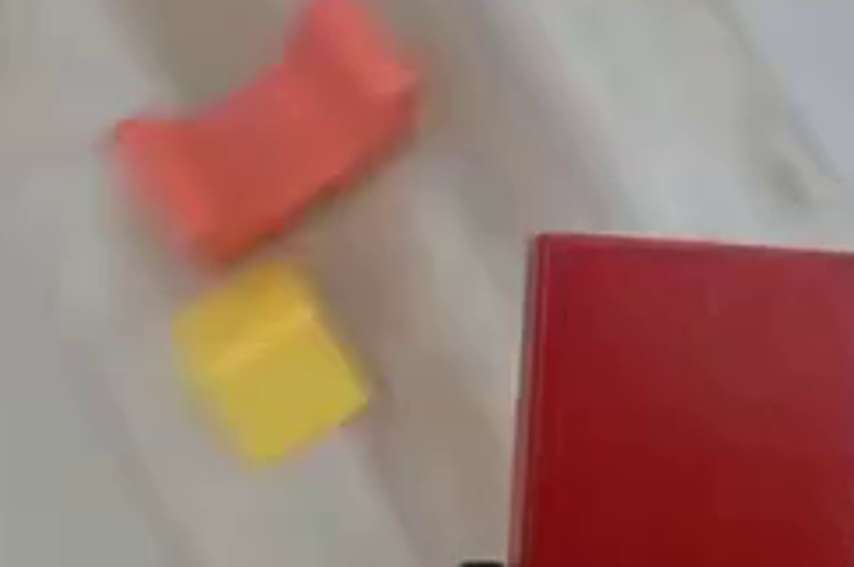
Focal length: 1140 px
**Question:** If the two were slid sideways, each keeping its distance from the camera, until they overlapped in the picture, which of the red bar block @ (691, 484) or the red-orange arch block @ (274, 124) would be on top?
**Answer:** the red bar block

**Question:** In pixel coordinates with the origin at the top-left and y increasing downward, which has the smaller y value: the red bar block @ (691, 484) or the red-orange arch block @ (274, 124)?
**Answer:** the red-orange arch block

**Question:** To set a block down between the red-orange arch block @ (274, 124) and the red bar block @ (691, 484) in the image, which side of the red bar block @ (691, 484) should it go on, left or right?
**Answer:** left

**Question:** To correct an aim that landed on the red bar block @ (691, 484) when the red-orange arch block @ (274, 124) was the target, which way in the image should it move, right or left?
**Answer:** left

**Question:** The yellow cube @ (264, 358) would fall on which page of a book spread, right or left, if the image is printed as-is?
**Answer:** left

